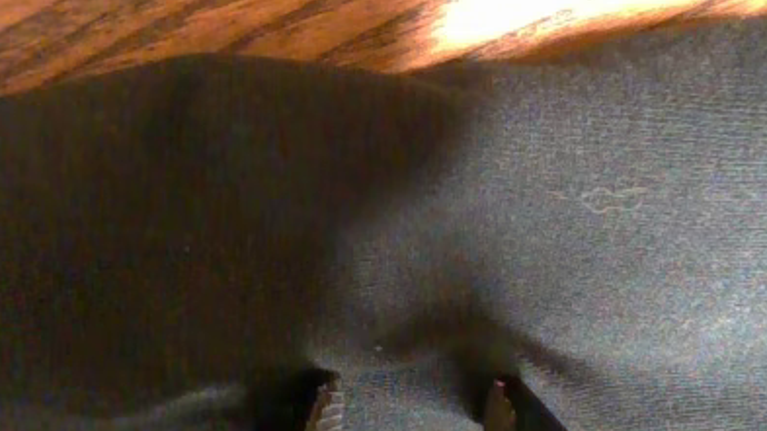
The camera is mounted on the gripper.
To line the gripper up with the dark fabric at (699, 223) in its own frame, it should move 4 cm to the right and 3 cm up.
